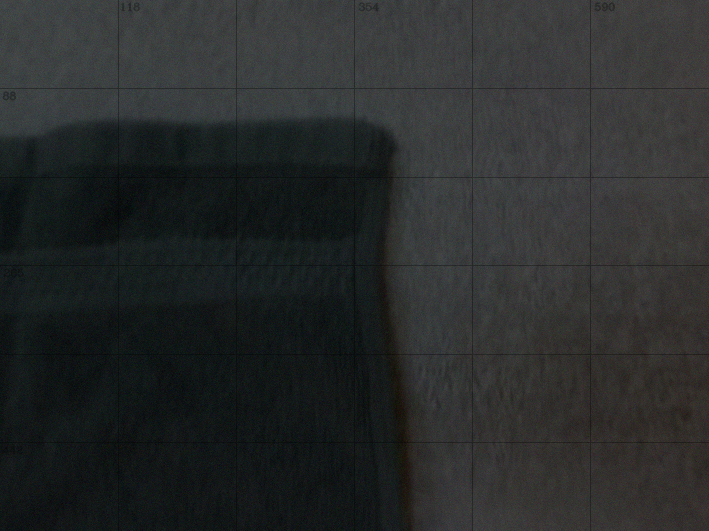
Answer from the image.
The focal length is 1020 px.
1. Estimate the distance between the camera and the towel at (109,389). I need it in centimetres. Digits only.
36.5
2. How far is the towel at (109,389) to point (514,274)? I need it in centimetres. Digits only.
15.0
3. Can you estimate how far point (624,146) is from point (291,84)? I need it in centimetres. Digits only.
11.8
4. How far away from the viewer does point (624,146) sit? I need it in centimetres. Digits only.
34.7
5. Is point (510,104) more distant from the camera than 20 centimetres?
Yep.
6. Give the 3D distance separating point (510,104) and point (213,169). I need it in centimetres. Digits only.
10.9
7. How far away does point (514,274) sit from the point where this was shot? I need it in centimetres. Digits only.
34.7
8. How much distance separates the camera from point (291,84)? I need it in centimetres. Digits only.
37.0
